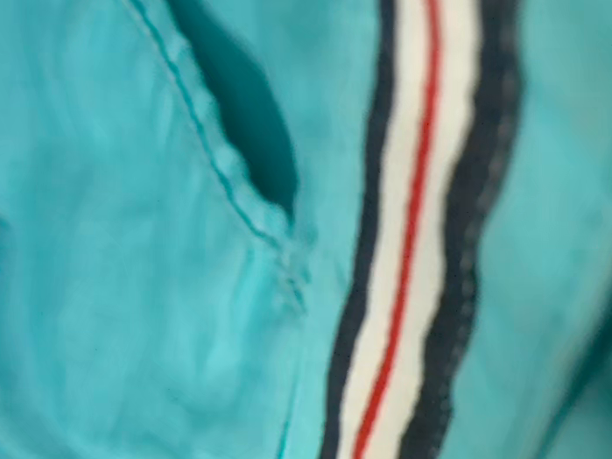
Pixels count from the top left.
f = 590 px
Of pixel (257, 403) and pixel (31, 256), the camera is farther from pixel (31, 256).
In the comparison between pixel (15, 30) and pixel (223, 344), the closer to the camera is pixel (223, 344).
The distance from the camera to pixel (72, 5) is 0.126 metres.
